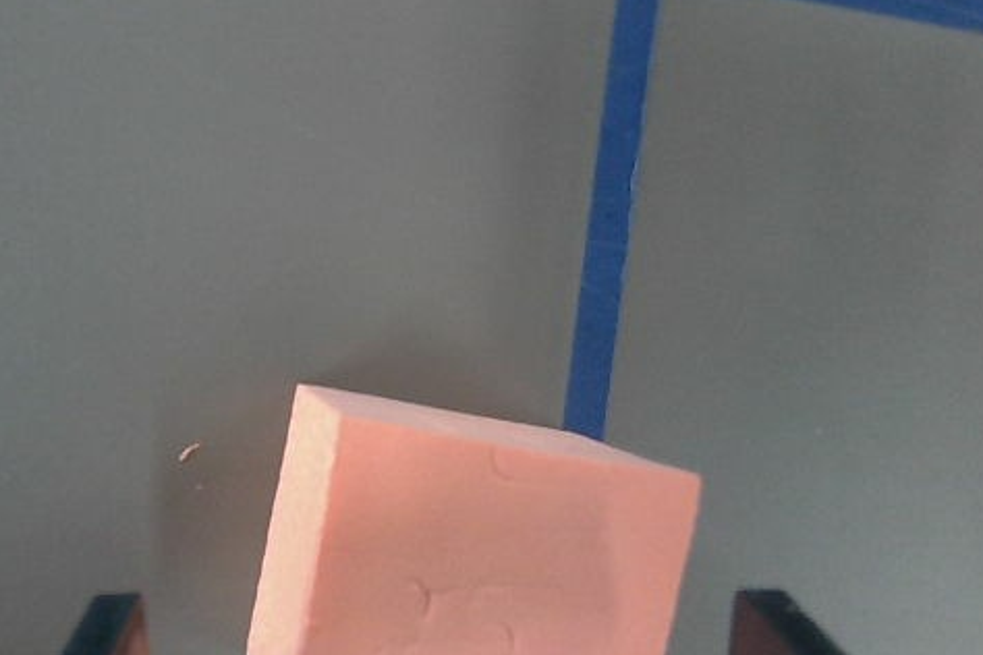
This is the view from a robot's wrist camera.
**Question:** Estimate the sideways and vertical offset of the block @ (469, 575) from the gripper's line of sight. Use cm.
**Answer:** right by 0.5; up by 1.1

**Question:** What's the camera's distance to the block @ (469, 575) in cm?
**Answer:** 15.0

